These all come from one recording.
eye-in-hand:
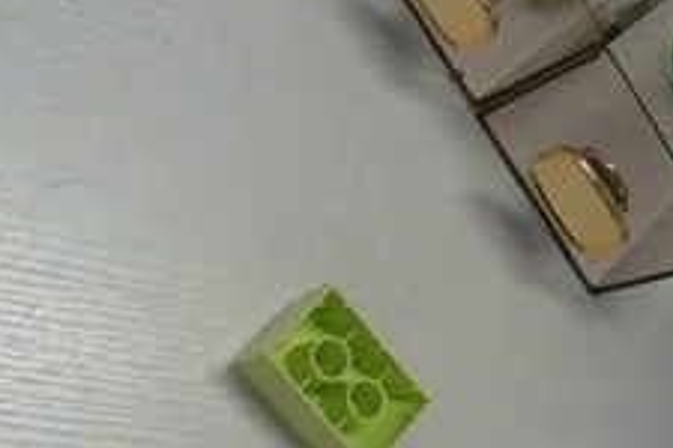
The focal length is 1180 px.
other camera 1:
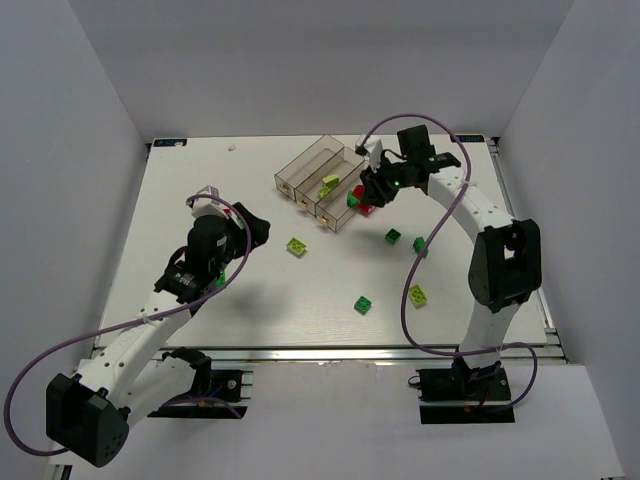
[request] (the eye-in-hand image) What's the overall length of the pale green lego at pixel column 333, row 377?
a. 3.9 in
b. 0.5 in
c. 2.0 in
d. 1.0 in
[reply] c.
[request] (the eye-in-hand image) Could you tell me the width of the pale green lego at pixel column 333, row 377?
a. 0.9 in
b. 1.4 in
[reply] b.
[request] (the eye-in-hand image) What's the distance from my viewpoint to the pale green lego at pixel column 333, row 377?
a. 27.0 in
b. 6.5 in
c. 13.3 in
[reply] c.
